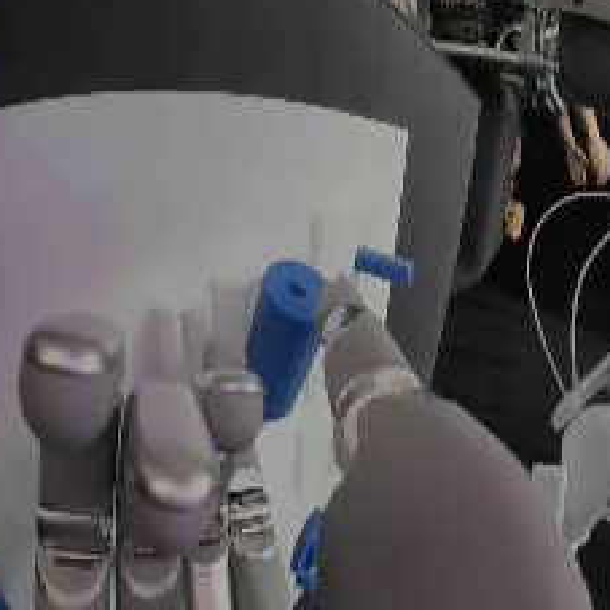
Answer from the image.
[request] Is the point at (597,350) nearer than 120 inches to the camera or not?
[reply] yes
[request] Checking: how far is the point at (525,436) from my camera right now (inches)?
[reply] Somewhere near 54.4 inches.
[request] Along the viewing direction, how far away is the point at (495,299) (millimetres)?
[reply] 2642 millimetres.
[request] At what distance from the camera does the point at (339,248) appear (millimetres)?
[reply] Around 258 millimetres.
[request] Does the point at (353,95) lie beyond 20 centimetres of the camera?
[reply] yes
